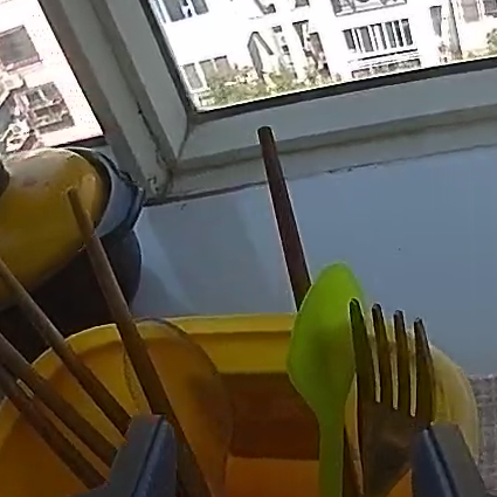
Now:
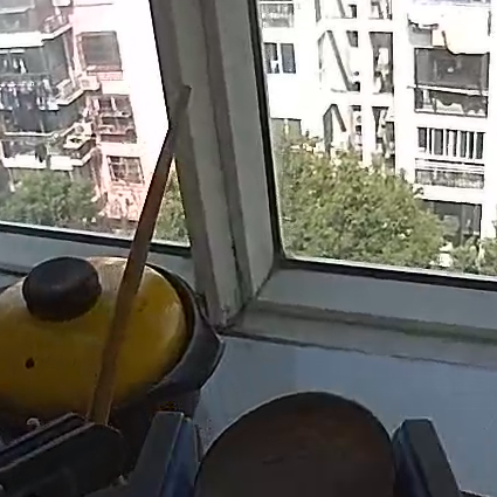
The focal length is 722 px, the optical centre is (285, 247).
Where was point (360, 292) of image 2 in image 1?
[280, 121]
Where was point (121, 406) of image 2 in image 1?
[51, 273]
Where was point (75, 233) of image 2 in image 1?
out of view
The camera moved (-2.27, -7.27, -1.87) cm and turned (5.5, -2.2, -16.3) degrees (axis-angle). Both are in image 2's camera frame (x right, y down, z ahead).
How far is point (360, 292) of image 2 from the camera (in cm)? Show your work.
In image 1: (280, 121)
Lens distortion: small
With the camera's turn undone = (280, 121) rotated by (-5.5, 2.2, 16.3) degrees = (333, 198)
Disparity in y = 198 - 292 = -94 px
Pixels from centre = 198 - 247 = -49 px
Depth = (focal length × move down - pixels from centre × move ahead) / disparity = (722 × (-7.27) - (-49) × (-1.87)) / (-94) = (-5248.94 - 91.63) / (-94) = -5340.57 / (-94) = 56.8 cm
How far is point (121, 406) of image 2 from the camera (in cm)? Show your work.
In image 1: (51, 273)
Lens distortion: too large to triangulate
Depth by eye ≈ 40.2 cm
